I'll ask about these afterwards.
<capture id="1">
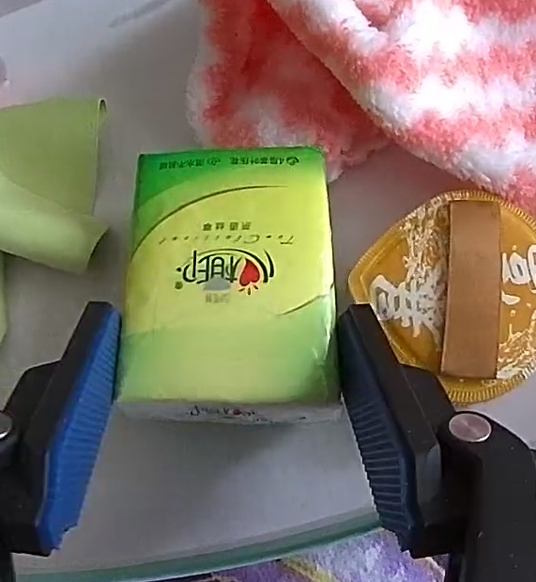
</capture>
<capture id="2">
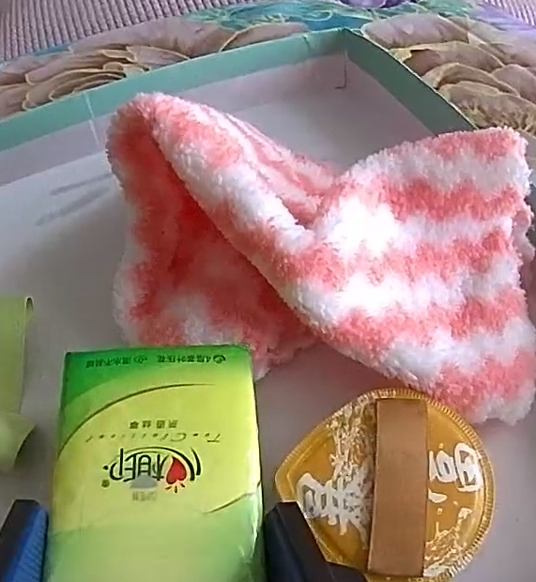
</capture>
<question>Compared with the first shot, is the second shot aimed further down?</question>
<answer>no</answer>
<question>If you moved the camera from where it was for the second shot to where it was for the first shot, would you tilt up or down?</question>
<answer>down</answer>
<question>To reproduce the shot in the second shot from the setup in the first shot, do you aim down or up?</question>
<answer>up</answer>
